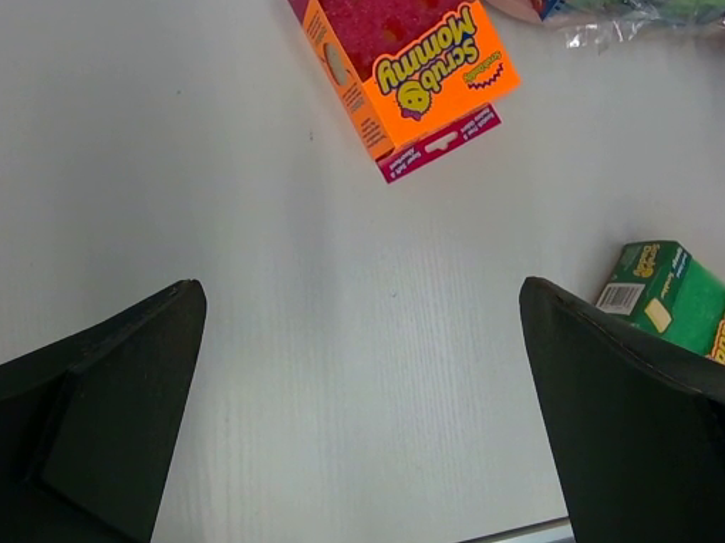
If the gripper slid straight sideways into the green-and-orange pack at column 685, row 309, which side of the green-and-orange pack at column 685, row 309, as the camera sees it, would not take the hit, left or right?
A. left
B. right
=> B
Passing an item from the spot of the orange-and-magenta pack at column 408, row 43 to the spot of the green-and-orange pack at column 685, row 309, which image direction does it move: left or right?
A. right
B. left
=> A
